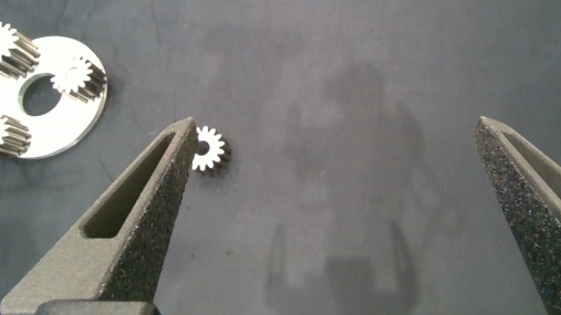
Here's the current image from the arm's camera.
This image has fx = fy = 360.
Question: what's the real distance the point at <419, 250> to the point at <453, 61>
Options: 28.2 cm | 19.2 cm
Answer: 19.2 cm

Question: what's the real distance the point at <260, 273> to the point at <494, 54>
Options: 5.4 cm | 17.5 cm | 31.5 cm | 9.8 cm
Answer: 31.5 cm

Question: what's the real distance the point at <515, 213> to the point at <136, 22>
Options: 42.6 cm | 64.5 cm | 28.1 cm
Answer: 42.6 cm

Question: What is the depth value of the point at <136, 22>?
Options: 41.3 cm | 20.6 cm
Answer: 41.3 cm

